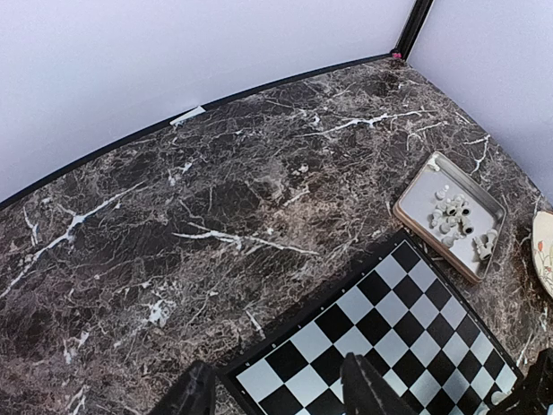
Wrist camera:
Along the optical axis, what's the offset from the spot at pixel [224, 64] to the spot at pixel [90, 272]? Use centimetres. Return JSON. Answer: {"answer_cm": -14.7}
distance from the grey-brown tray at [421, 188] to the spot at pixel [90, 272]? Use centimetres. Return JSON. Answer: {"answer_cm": 46.4}
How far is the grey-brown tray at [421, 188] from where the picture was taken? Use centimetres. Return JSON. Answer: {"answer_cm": 43.4}
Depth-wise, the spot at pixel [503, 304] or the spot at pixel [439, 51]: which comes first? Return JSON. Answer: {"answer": "spot at pixel [503, 304]"}
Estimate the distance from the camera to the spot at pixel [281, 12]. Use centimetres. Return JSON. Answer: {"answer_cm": 42.8}
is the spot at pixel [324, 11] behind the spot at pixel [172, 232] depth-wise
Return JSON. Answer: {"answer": true}
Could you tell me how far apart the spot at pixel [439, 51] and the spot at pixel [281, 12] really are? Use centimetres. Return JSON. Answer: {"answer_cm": 44.9}
